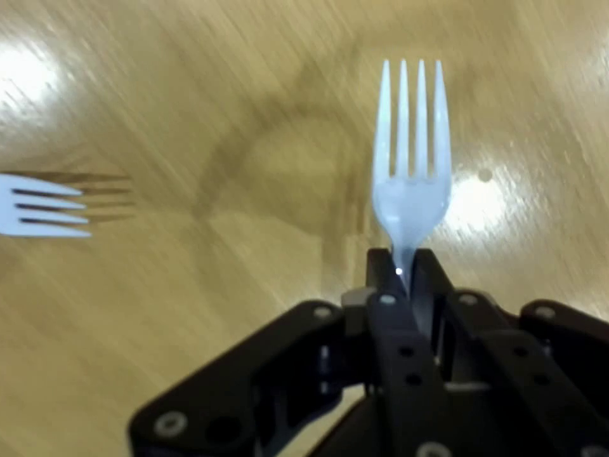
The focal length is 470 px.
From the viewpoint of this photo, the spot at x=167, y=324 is 210 millimetres away.
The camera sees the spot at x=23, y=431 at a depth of 224 millimetres.
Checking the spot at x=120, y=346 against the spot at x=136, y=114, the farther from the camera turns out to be the spot at x=120, y=346.
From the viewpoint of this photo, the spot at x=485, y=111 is 188 millimetres away.
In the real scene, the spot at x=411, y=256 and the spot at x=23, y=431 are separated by 201 millimetres, point to point.
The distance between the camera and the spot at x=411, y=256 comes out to 162 millimetres.
